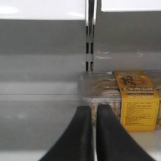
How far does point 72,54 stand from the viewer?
62.8 centimetres

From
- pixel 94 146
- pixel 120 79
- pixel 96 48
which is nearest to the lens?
pixel 94 146

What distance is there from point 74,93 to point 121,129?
1.886ft

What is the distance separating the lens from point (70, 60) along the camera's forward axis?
634mm

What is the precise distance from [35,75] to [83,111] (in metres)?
0.556

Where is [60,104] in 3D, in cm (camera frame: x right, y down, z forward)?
(-5.2, 6.3, 65.6)

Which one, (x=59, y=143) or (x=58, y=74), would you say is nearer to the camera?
(x=59, y=143)

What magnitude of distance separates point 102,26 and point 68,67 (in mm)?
137

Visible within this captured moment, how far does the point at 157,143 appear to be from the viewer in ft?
1.639

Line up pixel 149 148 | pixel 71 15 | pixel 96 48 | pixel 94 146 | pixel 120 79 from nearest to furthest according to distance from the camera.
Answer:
pixel 94 146, pixel 71 15, pixel 149 148, pixel 120 79, pixel 96 48

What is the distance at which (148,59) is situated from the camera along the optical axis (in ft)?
2.043

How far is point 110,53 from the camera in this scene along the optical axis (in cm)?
62.1

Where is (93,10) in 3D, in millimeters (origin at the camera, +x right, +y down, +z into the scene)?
(13, -70, 248)

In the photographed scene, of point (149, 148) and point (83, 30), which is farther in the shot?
point (83, 30)

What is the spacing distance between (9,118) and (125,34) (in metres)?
0.340

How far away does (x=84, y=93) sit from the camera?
1.707ft

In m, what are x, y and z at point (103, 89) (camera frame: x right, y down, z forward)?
(0.049, 0.018, 0.529)

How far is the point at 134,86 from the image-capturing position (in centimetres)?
52.9

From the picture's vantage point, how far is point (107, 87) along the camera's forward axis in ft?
1.765

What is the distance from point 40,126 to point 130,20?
320 mm

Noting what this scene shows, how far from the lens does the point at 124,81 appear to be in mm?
553

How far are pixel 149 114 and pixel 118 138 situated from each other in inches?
17.19

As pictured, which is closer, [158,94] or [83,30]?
[158,94]
